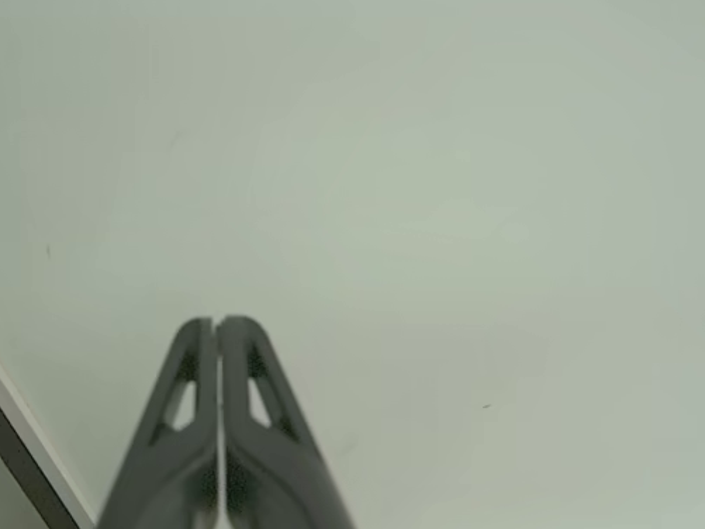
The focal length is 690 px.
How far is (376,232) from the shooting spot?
0.697m

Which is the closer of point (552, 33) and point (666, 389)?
point (552, 33)

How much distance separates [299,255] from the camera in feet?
2.299

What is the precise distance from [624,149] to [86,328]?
0.561 metres

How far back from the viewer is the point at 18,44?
0.569 m

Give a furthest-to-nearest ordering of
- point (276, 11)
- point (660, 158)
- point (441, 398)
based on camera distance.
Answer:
point (441, 398)
point (660, 158)
point (276, 11)

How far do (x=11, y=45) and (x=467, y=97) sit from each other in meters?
0.409

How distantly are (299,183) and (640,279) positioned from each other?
1.167ft

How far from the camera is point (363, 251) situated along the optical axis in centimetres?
70.5

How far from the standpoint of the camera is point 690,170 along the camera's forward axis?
0.698m

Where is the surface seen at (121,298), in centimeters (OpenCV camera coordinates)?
(-24.5, 3.7, 70.5)

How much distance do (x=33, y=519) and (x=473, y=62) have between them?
76.5 cm

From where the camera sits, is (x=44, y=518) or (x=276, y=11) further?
(x=44, y=518)

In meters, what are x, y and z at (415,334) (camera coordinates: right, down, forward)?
(0.065, 0.075, 0.759)

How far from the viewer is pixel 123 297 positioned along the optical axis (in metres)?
0.704

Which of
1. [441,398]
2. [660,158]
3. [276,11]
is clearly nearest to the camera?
[276,11]

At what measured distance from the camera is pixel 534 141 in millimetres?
668

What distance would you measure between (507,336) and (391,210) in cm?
19.8

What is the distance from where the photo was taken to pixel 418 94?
2.084 feet

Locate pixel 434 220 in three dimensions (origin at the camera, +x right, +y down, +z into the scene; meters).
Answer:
(0.076, -0.042, 0.697)

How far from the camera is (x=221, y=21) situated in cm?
58.4

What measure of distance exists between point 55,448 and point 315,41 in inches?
22.68
